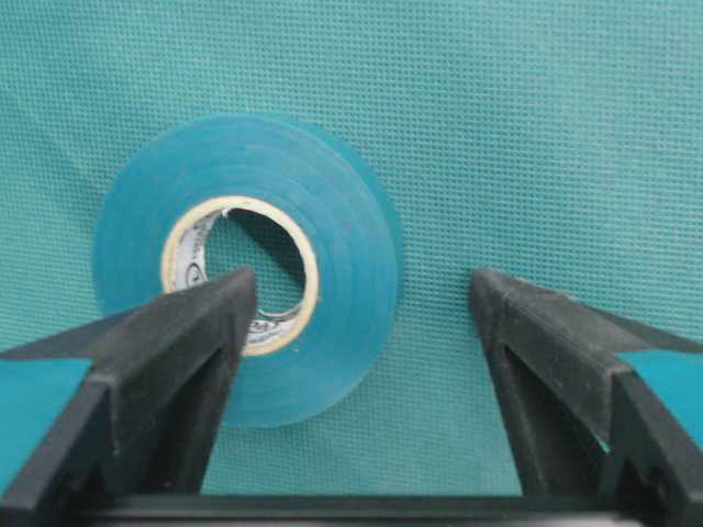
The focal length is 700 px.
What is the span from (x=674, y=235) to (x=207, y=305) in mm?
102

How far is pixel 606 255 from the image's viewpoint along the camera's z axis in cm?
15.7

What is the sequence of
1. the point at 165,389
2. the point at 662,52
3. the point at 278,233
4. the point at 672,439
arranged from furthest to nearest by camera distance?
the point at 278,233 > the point at 662,52 > the point at 165,389 > the point at 672,439

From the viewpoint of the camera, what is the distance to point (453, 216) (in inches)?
6.40

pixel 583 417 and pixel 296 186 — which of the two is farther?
pixel 296 186

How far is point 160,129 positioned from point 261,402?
71mm

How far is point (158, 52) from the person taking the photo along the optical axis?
6.61 inches

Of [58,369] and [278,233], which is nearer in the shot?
[58,369]

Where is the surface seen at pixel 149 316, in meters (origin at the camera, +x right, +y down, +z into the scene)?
(-0.034, 0.010, 0.125)

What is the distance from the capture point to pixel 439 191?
0.532 ft

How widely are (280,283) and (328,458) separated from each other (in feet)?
0.16

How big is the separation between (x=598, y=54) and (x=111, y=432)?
0.402ft

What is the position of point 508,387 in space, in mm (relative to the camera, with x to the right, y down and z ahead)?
(33, 25, 138)

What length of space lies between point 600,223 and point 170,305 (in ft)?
0.31

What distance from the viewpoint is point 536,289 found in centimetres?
14.1

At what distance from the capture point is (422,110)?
159mm

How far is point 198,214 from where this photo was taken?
151 millimetres

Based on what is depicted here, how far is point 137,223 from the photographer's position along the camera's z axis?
0.15m

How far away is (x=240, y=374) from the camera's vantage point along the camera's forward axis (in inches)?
6.31

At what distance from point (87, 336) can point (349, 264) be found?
0.189 feet

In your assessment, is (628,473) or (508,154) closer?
(628,473)

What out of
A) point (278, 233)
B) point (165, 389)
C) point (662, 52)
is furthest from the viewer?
point (278, 233)

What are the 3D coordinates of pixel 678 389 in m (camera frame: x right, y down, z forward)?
(0.044, 0.017, 0.090)
